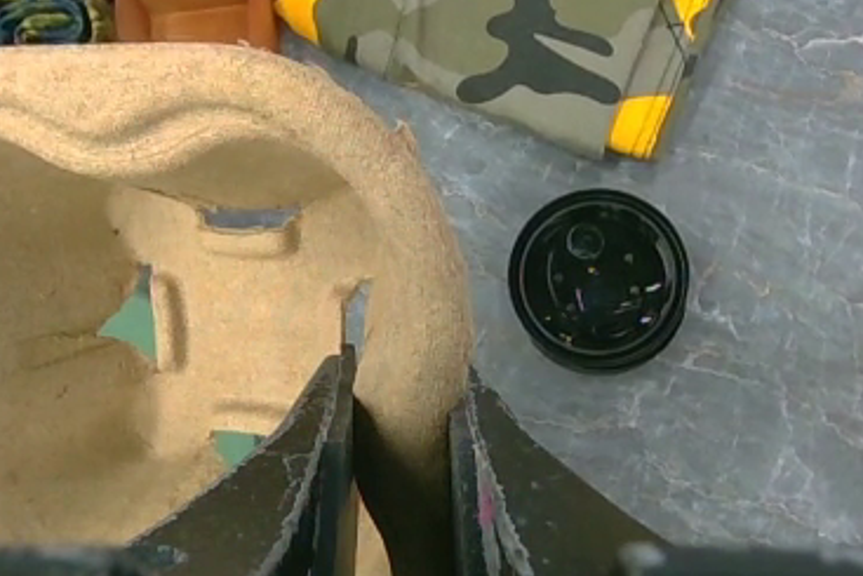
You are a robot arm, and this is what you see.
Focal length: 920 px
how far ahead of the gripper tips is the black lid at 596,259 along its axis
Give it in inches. 8.9 in
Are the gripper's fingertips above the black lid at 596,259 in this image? no
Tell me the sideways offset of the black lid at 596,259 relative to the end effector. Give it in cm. right: 9.7 cm
